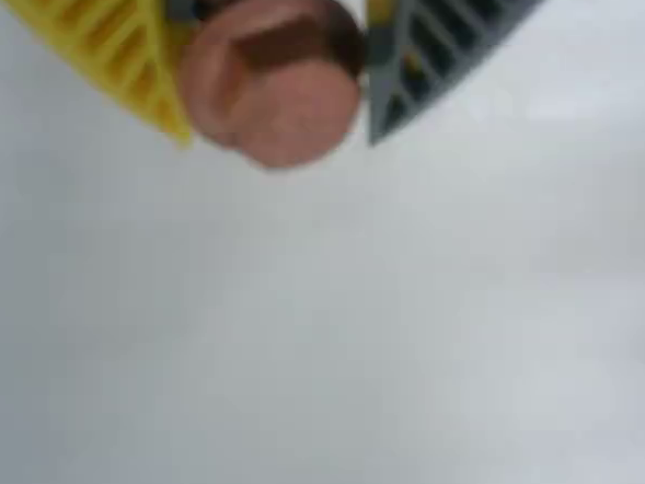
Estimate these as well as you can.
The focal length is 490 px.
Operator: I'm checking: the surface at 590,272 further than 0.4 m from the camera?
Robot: no
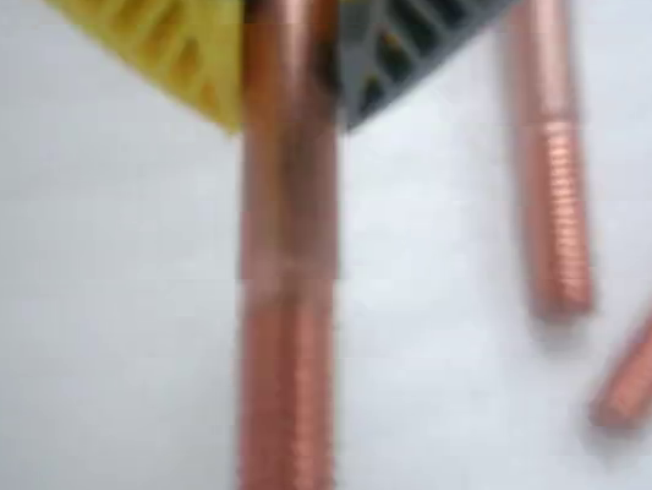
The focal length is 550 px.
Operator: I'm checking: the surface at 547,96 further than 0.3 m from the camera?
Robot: no
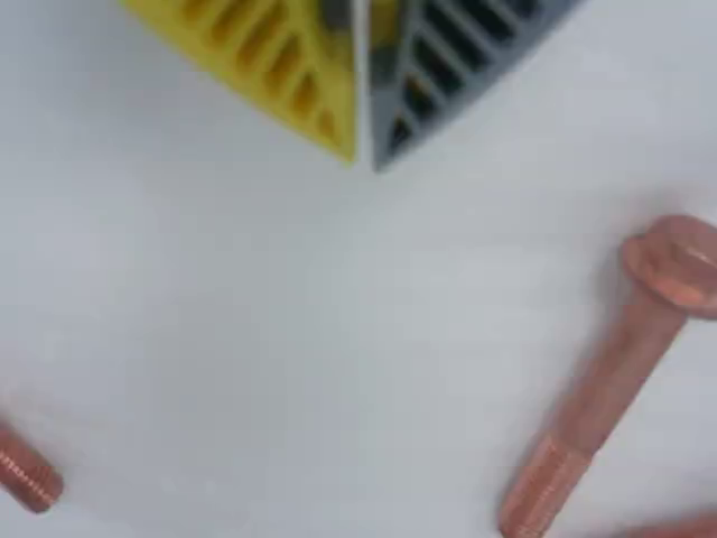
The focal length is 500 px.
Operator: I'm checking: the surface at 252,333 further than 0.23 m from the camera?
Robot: no
